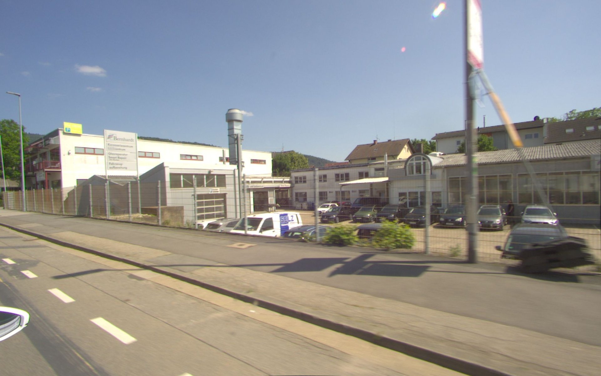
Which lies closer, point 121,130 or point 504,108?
point 504,108

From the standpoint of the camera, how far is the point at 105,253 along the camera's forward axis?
7.46m

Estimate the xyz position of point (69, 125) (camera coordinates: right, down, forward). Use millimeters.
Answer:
(-29214, -8288, 38732)

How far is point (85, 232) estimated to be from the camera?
10882mm

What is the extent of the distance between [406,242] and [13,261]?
893 cm

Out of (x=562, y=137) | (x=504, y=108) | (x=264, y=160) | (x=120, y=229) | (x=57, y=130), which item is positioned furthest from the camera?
(x=264, y=160)

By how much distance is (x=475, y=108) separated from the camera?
4914mm

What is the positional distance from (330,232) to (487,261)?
874 centimetres

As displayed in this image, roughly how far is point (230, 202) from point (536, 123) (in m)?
57.4

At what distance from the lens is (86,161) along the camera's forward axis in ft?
132

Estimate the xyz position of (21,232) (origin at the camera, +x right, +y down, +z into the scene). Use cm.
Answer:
(-1103, 148, 1213)

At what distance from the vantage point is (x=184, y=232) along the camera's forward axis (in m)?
9.57

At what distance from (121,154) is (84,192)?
9.76 feet

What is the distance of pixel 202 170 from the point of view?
23.5 meters

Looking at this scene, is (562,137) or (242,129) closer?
(242,129)

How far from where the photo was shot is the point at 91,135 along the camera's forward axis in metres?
40.8

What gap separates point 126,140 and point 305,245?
14481 mm

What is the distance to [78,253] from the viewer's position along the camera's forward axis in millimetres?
7806

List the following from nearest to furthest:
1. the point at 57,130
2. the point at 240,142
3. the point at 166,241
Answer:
the point at 166,241
the point at 240,142
the point at 57,130

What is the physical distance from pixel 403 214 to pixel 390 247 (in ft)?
2.21

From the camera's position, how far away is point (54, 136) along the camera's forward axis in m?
37.6

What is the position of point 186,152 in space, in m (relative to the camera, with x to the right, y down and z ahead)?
(-19.20, -6.63, 51.40)

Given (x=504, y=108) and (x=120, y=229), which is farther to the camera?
(x=120, y=229)
